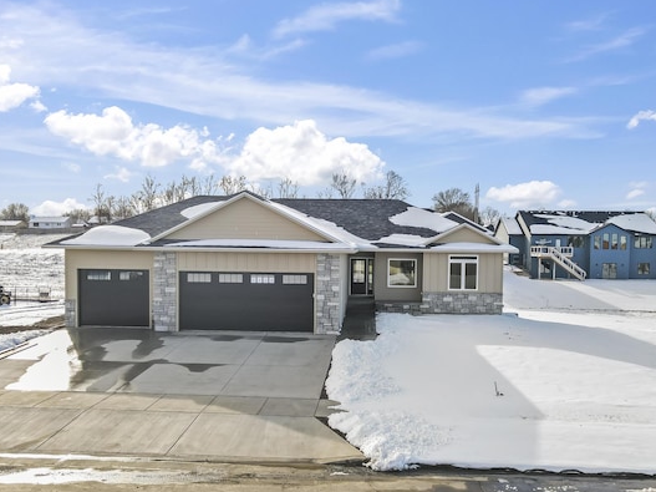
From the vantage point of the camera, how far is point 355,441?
827cm

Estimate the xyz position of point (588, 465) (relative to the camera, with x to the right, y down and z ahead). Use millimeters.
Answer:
(3882, 3270, 7283)

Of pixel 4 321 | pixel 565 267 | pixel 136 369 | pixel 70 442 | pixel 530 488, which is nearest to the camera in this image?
pixel 530 488

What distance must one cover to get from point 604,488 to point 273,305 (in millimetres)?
11374

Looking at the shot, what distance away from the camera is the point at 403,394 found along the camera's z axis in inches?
412

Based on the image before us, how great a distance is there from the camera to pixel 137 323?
17.4 metres

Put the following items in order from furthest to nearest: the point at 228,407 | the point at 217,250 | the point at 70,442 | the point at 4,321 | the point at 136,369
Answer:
the point at 4,321 > the point at 217,250 > the point at 136,369 > the point at 228,407 > the point at 70,442

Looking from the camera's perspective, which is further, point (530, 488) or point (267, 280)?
point (267, 280)

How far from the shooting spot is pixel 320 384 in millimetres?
11397

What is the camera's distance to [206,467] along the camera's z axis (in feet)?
24.4

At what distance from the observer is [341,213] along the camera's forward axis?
23.6m

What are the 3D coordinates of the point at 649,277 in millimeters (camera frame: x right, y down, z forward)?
(26986, 2621, 41388)

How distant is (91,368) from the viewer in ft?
41.3

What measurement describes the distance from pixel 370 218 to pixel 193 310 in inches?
372

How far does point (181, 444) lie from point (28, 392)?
459cm

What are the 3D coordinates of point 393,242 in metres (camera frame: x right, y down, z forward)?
(2.66, -0.14, 20.28)

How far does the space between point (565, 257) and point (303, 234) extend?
106 ft

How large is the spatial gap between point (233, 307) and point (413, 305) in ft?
23.5

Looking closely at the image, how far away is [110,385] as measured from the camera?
36.9ft

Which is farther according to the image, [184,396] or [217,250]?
[217,250]

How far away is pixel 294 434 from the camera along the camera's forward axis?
866 cm

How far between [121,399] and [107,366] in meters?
2.66
